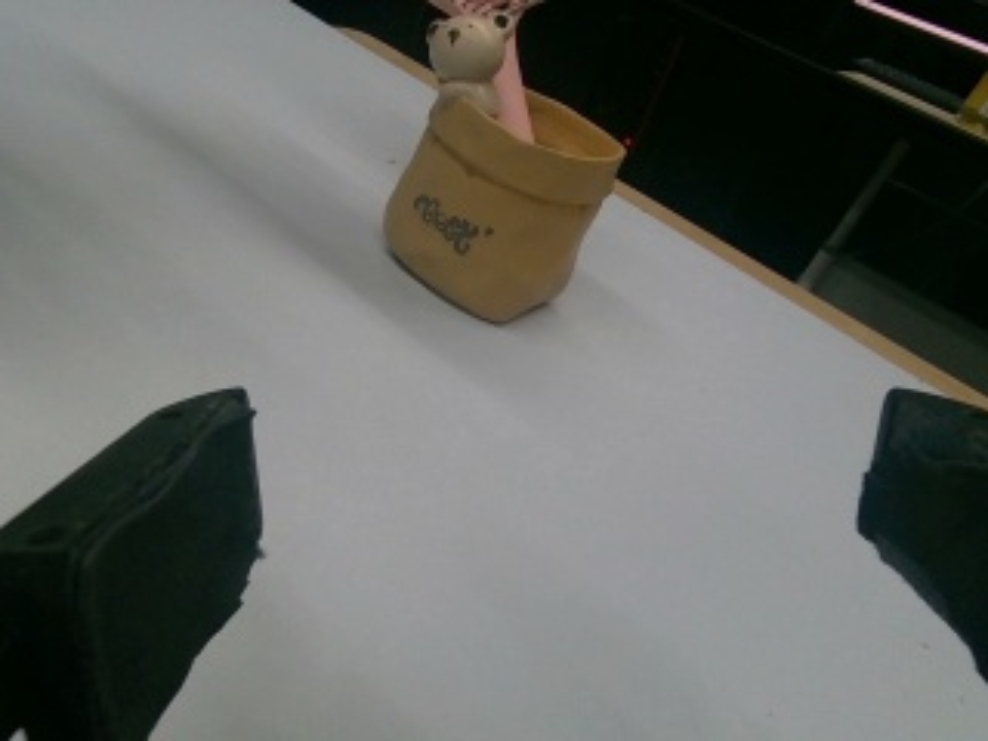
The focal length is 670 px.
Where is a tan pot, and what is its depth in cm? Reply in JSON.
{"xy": [495, 202], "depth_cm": 25.2}
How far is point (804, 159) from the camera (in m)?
1.589
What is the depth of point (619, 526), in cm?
21.1
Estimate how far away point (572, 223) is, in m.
0.265
